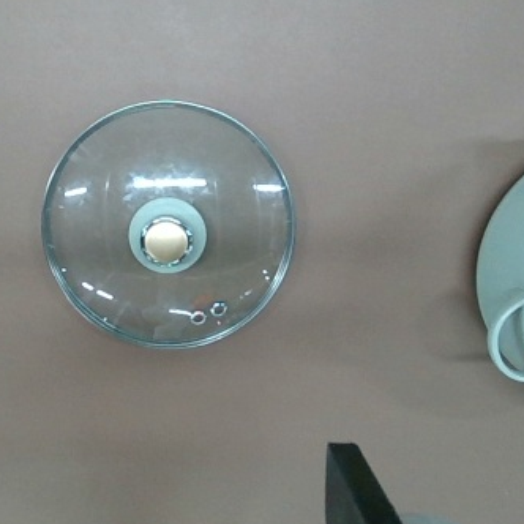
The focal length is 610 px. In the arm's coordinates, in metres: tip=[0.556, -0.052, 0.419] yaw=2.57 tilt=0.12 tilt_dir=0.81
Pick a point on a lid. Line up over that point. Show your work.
Lid: pixel (171, 247)
Going straight down, the gripper lands at: (184, 205)
Gap right in the image: about -0.011 m
Gap up in the image: about -0.032 m
Image right, in the arm's axes = (cos(yaw), sin(yaw)) = (cos(2.57), sin(2.57)) = (-0.841, 0.541)
Image up, in the arm's axes = (-sin(yaw), cos(yaw)) = (-0.541, -0.841)
Move = gap right * image right + gap up * image up = -0.011 * (-0.841, 0.541) + (-0.032) * (-0.541, -0.841) = (0.027, 0.021) m
Goal = tip + move = (0.556, -0.052) + (0.027, 0.021) = (0.583, -0.031) m
Distance to move = sqrt(0.027^2 + 0.021^2) = 0.034 m
Lined up before the move (within 0.02 m)? 0.034 >= 0.02, so no
